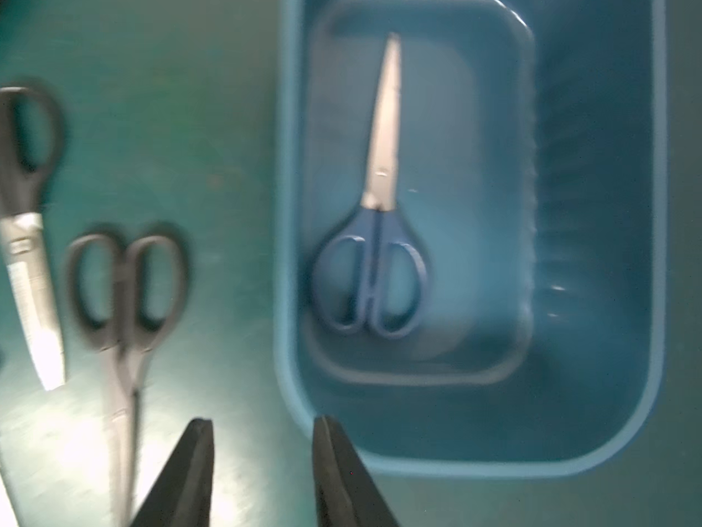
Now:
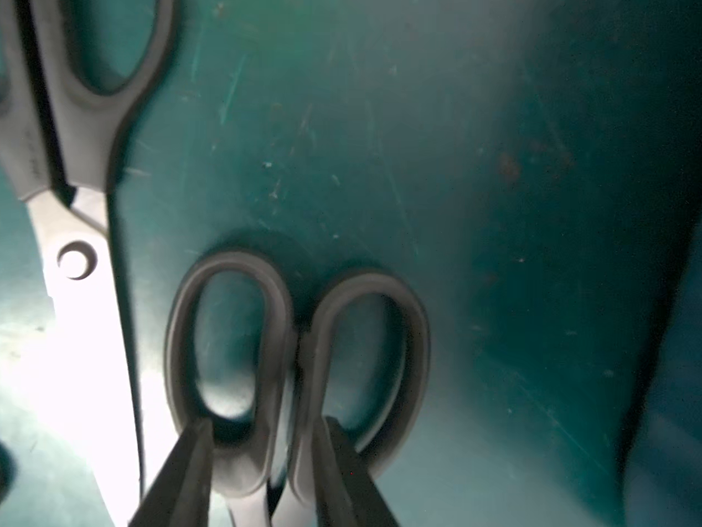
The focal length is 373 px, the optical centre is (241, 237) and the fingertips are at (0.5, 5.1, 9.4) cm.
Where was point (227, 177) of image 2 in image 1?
[91, 201]
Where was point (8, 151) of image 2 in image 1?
out of view
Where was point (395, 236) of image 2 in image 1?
[169, 217]
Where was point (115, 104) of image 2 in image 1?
[37, 175]
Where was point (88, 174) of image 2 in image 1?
[27, 206]
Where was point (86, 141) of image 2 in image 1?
[25, 192]
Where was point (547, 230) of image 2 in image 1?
[240, 206]
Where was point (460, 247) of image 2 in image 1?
[200, 219]
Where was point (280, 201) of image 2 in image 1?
[115, 208]
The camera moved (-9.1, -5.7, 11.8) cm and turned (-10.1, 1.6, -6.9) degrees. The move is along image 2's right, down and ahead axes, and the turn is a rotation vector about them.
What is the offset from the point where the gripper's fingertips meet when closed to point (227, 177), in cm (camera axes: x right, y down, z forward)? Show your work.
Same point in image 1: (91, 201)
Lens distortion: small
With the camera's turn undone = (91, 201) rotated by (10.1, -1.6, 6.9) degrees = (83, 112)
Disparity in x = 83 - 227 = -144 px
Pixels from centre = 83 - 241 = -158 px
Depth = (focal length · move right - pixels from centre · move ahead) / disparity = (373 · (-9.1) - (-158) · 11.8) / (-144) = (-3394.3 - (-1864.4)) / (-144) = -1529.9 / (-144) = 10.6 cm
Right of the camera = (x - centre x) · depth / focal length = (227 - 241) · 10.6 / 373 = -0.4 cm
Down from the camera = (y - centre y) · depth / focal length = (177 - 237) · 10.6 / 373 = -1.7 cm
From the fingertips = (right, down, depth) - fingertips = (-0.4, -1.7, 10.6) - (0.5, 5.1, 9.4) = (-0.9, -6.8, 1.2) cm
Would closing now pinch that exact spot? no
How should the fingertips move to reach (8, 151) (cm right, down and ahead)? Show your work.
Same point in image 1: out of view, so can't triangulate
Estimated depth ≈ 9.5 cm
Right of the camera ≈ -5.9 cm
Down from the camera ≈ -2.0 cm
From the fingertips = (right, down, depth) - fingertips = (-5.9, -2.0, 9.5) - (0.5, 5.1, 9.4) = (-6.4, -7.1, 0.1) cm
Would closing now pinch that exact spot? no
